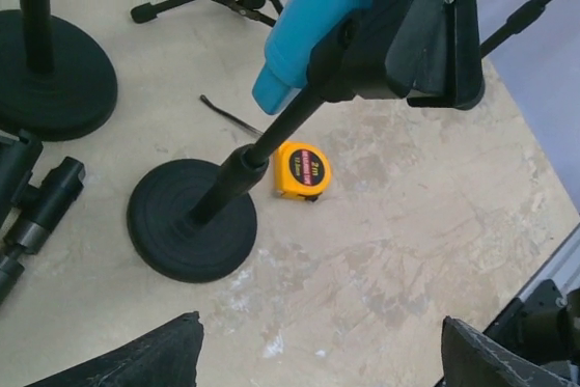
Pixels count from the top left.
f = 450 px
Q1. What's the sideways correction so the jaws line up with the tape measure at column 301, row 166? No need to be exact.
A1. Left by 4 cm.

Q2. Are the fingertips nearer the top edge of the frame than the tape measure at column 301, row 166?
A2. No.

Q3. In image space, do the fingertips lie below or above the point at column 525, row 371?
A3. Above.

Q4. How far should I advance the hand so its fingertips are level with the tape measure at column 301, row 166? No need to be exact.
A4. 28 cm.

